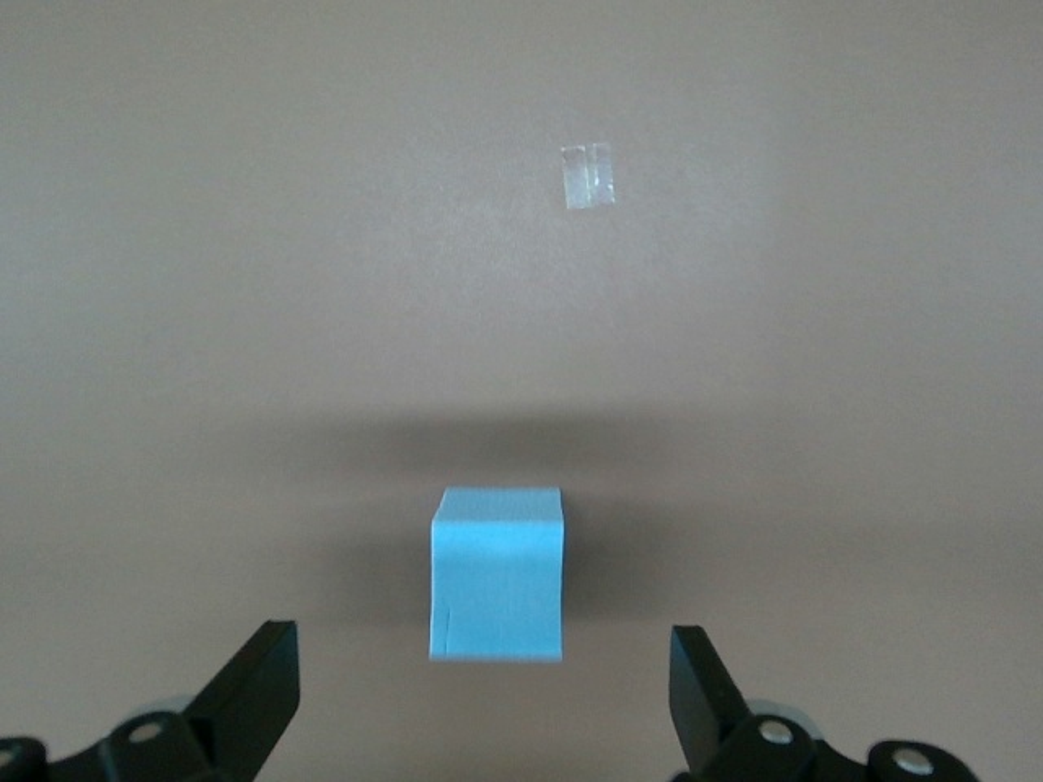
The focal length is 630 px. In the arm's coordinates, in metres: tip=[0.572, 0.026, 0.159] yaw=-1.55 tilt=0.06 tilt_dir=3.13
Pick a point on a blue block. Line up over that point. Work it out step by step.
Blue block: at (497, 538)
Where the gripper would land: (507, 469)
Error right in the picture ≈ -0.002 m
Error up in the picture ≈ -0.014 m
Picture right, in the arm's axes = (cos(yaw), sin(yaw)) = (cos(-1.55), sin(-1.55)) = (0.021, -1.000)
Picture up, in the arm's axes = (-sin(yaw), cos(yaw)) = (1.000, 0.021)
Move = error right * picture right + error up * picture up = -0.002 * (0.021, -1.000) + (-0.014) * (1.000, 0.021) = (-0.014, 0.002) m
Goal = tip + move = (0.572, 0.026) + (-0.014, 0.002) = (0.558, 0.028) m
Length of the move = sqrt((-0.014)^2 + 0.002^2) = 0.014 m
Already lined up (within 0.02 m)? 0.014 < 0.02, so yes
